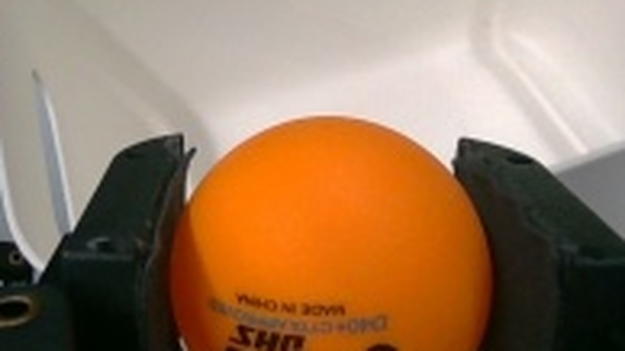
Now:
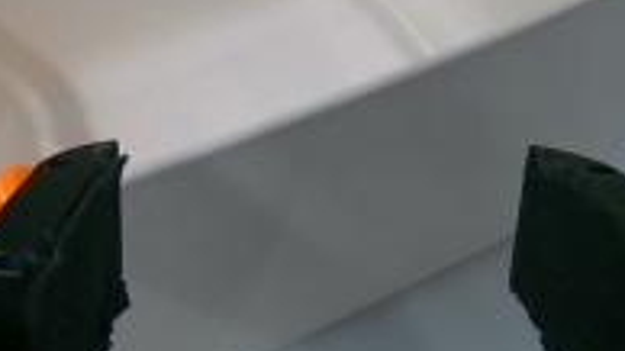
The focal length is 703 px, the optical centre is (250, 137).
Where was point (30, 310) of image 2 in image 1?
on the gripper
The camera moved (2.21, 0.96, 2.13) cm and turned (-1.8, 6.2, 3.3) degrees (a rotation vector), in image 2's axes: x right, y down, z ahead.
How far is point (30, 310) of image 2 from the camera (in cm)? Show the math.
In image 1: it moves with the camera, so can't triangulate
Depth by eye ~ 6.8 cm
